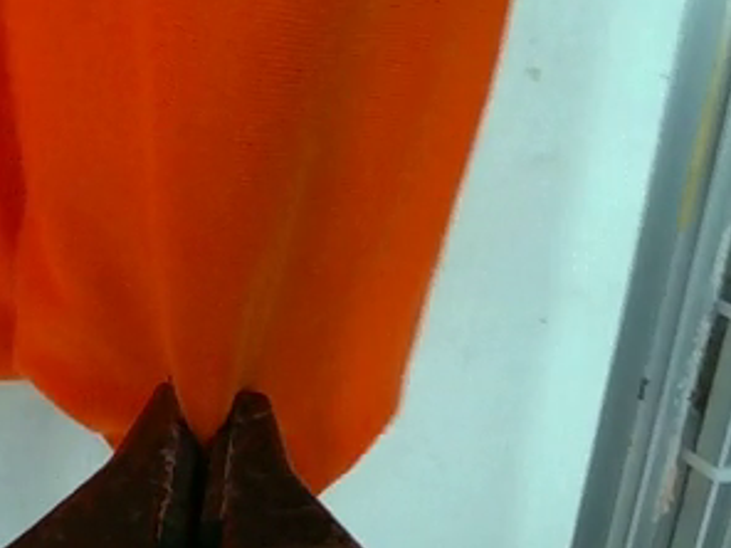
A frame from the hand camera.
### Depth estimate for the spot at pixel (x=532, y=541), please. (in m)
0.263 m

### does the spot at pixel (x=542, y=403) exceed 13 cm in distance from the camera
yes

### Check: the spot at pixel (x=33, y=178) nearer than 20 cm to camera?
yes

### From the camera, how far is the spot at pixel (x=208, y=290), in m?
0.119 m

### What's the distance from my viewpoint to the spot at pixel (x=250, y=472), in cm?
10.6 cm

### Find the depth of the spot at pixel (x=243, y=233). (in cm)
11.7 cm

